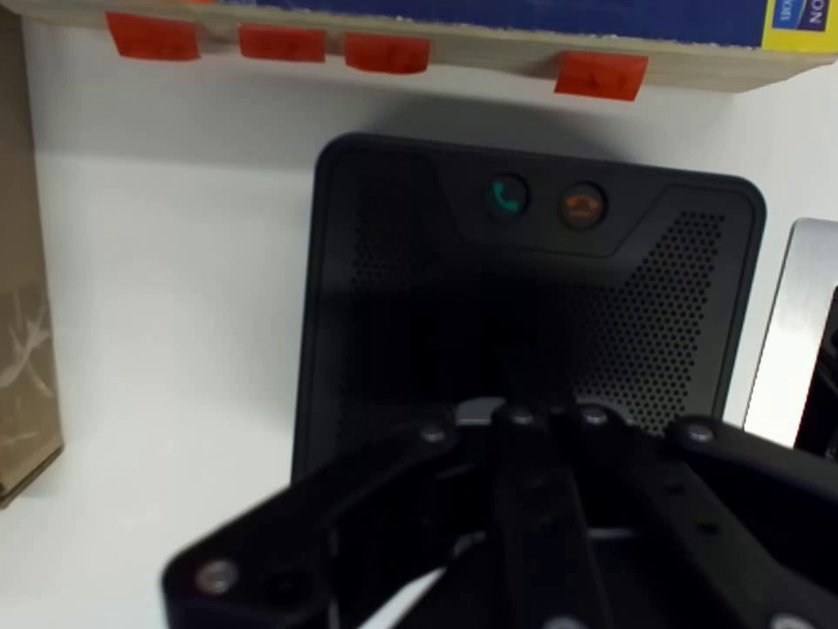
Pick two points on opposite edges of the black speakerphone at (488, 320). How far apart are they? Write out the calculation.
Real size ≈ 11.6 cm
Edges: (304, 305), (739, 341)
Apparent size = √((739 − 304)² + (341 − 305)²) = 436 px
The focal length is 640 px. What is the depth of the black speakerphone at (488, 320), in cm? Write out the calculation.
Distance = focal length × real size / apparent size = 640 × 11.6 / 436 = 17.0 cm
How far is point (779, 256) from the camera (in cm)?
24.2
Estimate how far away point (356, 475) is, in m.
0.107
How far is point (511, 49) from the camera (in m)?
0.191
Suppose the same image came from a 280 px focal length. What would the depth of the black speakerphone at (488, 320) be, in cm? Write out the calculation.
Distance = focal length × real size / apparent size = 280 × 11.6 / 436 = 7.4 cm
